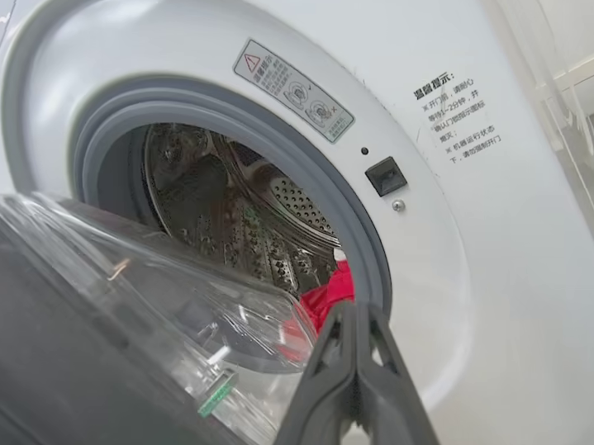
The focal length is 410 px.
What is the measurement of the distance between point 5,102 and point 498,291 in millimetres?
459

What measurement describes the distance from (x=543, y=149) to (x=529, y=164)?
0.011 m

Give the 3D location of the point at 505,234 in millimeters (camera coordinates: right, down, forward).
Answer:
(134, 7, 251)

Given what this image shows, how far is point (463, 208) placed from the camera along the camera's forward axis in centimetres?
25.6

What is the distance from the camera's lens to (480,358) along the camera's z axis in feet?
1.024

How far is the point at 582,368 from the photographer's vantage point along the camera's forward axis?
0.273m

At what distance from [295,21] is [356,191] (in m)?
0.117

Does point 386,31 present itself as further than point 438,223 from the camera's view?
No

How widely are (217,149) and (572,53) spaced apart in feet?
3.017

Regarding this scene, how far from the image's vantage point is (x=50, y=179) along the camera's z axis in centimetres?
46.7

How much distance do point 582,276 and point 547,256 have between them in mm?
26

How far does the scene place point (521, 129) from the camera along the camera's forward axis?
21.8cm

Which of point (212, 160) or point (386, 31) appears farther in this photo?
point (212, 160)

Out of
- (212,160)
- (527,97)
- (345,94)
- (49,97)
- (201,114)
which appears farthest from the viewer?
(212,160)

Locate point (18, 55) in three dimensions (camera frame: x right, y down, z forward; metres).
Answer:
(-0.227, -0.135, 0.372)

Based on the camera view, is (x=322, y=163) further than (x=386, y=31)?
Yes

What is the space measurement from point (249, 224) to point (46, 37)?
492 millimetres

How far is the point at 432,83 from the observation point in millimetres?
229

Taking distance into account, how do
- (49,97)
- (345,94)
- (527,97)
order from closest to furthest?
(527,97) → (345,94) → (49,97)

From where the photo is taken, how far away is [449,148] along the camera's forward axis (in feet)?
0.793

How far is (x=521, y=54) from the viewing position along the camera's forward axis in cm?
20.8

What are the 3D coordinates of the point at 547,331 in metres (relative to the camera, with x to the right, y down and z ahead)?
(0.183, 0.079, 0.271)

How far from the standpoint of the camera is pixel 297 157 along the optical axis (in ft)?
1.022
